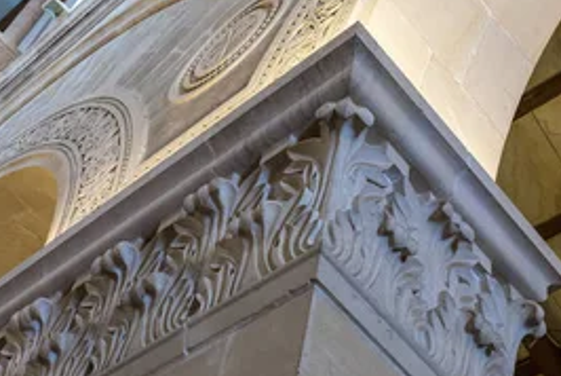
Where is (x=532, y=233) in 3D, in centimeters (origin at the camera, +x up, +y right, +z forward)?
(-12, 63, 280)

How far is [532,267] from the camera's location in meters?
2.82

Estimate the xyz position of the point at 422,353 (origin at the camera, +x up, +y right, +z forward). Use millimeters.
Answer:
(-357, 307, 2376)

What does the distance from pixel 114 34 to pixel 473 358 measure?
3.71 meters

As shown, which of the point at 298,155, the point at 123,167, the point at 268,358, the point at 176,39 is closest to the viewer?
the point at 268,358

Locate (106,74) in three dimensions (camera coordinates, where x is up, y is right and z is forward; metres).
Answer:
(0.52, -0.81, 5.10)

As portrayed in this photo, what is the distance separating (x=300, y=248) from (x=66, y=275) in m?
1.00

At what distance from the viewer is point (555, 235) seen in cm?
722

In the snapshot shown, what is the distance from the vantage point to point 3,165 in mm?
5167

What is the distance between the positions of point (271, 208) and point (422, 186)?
42 centimetres

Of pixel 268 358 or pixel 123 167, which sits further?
pixel 123 167

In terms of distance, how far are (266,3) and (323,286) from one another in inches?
71.8

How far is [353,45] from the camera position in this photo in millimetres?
2574

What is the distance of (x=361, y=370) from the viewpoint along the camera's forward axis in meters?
2.19

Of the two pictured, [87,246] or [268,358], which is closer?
[268,358]

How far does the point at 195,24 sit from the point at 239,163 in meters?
1.89

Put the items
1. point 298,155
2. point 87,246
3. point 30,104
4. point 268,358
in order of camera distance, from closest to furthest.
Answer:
point 268,358, point 298,155, point 87,246, point 30,104

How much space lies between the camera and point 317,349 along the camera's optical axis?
2100 mm

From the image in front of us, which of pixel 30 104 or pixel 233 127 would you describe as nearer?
pixel 233 127

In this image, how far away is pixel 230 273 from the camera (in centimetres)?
243

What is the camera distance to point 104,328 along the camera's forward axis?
2.74 metres

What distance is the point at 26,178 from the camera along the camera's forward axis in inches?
197

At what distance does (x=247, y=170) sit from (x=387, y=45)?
564 mm
